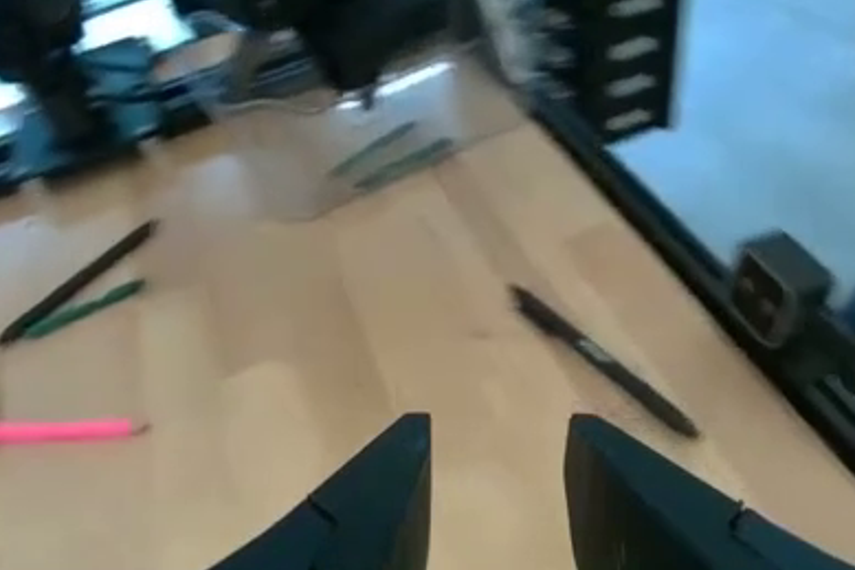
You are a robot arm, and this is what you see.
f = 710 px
[request] Turn this picture upside down. Is the slim pink pen at x=115, y=428 then on the left or right of the black pen at x=535, y=311?
[reply] Right
[request] Which way, left or right, should a helper shove the black pen at x=535, y=311, as seen by the camera, so the gap between it and the gripper grows?
[reply] Right
[request] Which has less clearance from the photo's top edge, the slim pink pen at x=115, y=428 or the black pen at x=535, y=311?
[reply] The black pen
[request] Would shifting the gripper slightly rightward, as seen by the camera, bring it nearer to the slim pink pen at x=115, y=428?
[reply] No
